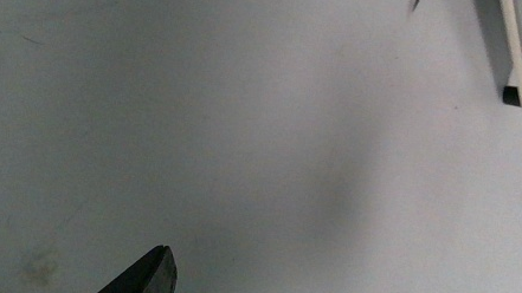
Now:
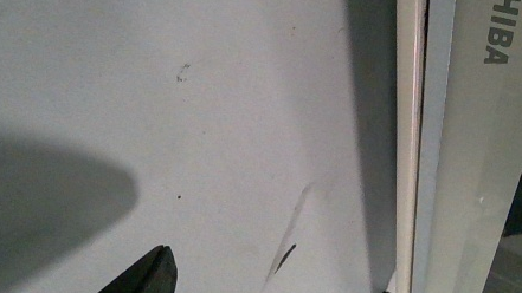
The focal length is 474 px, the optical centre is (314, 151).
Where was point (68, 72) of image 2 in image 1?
out of view
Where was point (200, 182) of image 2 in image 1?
out of view
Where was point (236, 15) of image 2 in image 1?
out of view
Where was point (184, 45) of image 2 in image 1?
out of view
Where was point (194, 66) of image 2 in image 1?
out of view
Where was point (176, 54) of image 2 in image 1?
out of view
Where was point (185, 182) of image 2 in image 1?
out of view
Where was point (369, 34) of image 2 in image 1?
out of view
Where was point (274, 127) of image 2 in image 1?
out of view
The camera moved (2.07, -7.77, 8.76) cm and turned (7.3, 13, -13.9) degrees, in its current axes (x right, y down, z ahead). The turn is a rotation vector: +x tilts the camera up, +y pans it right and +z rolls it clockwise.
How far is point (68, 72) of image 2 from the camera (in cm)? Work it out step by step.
Same point in image 1: out of view, so can't triangulate
Depth by eye ≈ 7.7 cm
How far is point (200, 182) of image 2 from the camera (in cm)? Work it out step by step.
Same point in image 1: out of view, so can't triangulate
Depth by eye ≈ 11.7 cm
